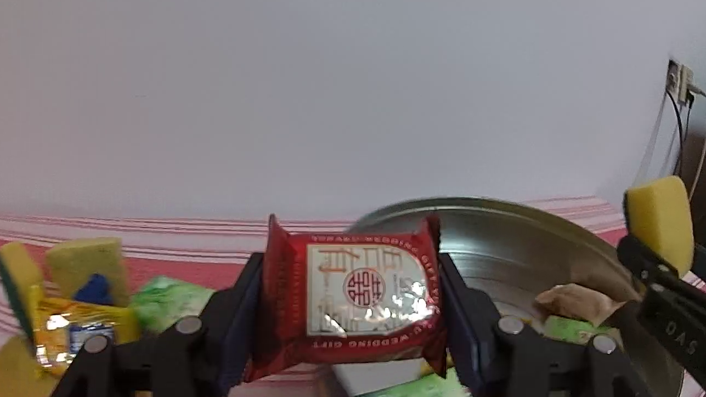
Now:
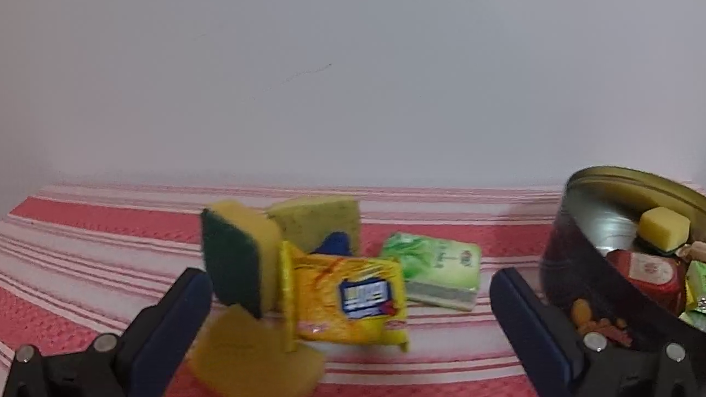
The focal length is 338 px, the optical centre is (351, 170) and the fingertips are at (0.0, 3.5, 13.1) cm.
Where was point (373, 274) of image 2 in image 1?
[99, 321]
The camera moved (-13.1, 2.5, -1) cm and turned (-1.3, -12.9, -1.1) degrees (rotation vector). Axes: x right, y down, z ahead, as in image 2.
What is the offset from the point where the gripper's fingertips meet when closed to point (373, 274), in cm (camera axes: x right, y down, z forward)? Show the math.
Same point in image 1: (99, 321)
Lens distortion: too large to triangulate
Depth: about 18.6 cm
Right of the camera: about 1.2 cm
Down from the camera: about 5.9 cm
From the fingertips = (right, down, depth) - fingertips = (1.2, 5.9, 18.6) - (0.0, 3.5, 13.1) = (1.2, 2.4, 5.5) cm
If I closed now, would that point be between the fingertips? no
